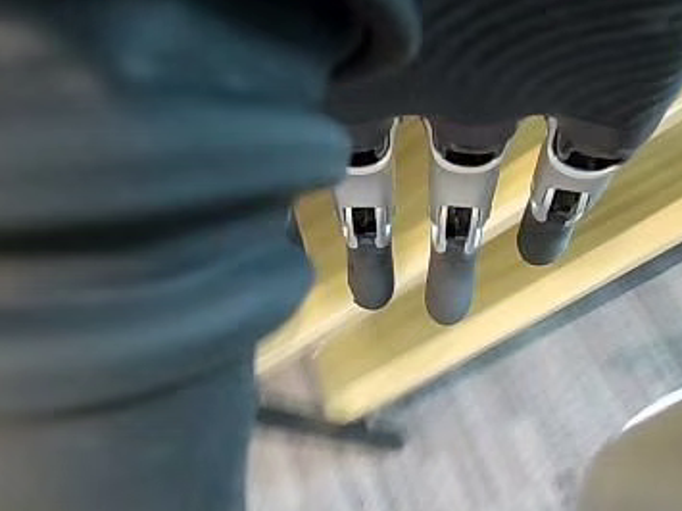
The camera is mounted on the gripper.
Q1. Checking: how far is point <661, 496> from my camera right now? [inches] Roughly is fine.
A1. 7 inches

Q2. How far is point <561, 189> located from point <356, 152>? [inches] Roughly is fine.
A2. 2 inches

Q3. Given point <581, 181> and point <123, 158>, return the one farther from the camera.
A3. point <581, 181>

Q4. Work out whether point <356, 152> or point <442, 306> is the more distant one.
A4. point <442, 306>

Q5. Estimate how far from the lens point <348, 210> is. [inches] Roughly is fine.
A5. 6 inches

